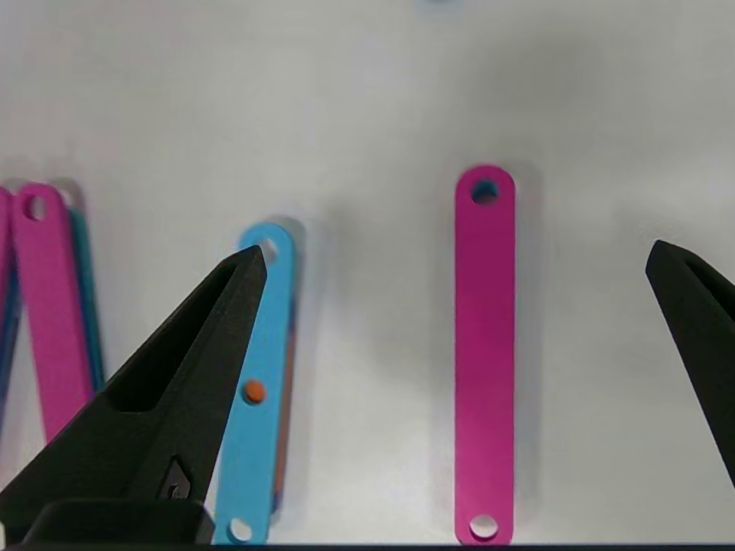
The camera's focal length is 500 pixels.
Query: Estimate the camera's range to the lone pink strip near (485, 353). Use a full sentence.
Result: Seen from the camera, the lone pink strip near (485, 353) lies at a depth of 161 millimetres.
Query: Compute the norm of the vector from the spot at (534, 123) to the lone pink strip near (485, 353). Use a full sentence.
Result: The vector from the spot at (534, 123) to the lone pink strip near (485, 353) has a length of 81 millimetres.
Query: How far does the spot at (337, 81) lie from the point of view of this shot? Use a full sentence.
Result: The spot at (337, 81) sits 183 millimetres from the camera.
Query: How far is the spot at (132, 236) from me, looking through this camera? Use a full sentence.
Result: The estimated depth of the spot at (132, 236) from the camera is 202 millimetres.
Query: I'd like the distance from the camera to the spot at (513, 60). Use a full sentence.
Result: In camera coordinates, the spot at (513, 60) has a depth of 169 millimetres.
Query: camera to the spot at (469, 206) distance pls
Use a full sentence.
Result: The z-distance from the camera to the spot at (469, 206) is 160 millimetres.
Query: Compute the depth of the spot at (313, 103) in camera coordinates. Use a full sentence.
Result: The spot at (313, 103) appears at a camera distance of 185 millimetres.
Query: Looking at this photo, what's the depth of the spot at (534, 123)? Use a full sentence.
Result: Along the camera's viewing axis, the spot at (534, 123) is 168 millimetres out.
